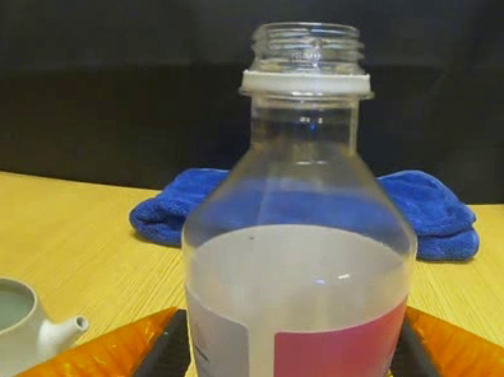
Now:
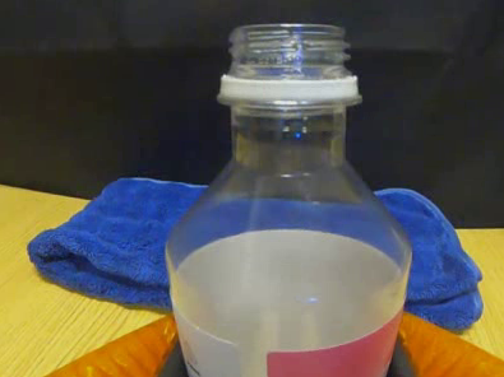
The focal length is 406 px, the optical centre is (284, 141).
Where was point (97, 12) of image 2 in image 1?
[175, 34]
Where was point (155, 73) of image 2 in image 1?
[222, 83]
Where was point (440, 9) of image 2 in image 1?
[435, 34]
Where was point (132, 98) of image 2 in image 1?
[202, 103]
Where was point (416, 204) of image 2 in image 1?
[423, 180]
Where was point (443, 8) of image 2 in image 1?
[437, 33]
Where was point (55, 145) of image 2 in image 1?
[130, 142]
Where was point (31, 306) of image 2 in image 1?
[133, 258]
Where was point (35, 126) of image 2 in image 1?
[112, 126]
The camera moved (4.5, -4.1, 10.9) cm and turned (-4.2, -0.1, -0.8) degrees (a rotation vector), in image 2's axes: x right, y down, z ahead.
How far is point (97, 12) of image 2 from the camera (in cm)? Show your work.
In image 1: (175, 34)
Lens distortion: too large to triangulate
Depth ~ 31.9 cm
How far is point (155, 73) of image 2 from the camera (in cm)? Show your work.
In image 1: (222, 83)
Lens distortion: too large to triangulate
Depth ~ 33.9 cm
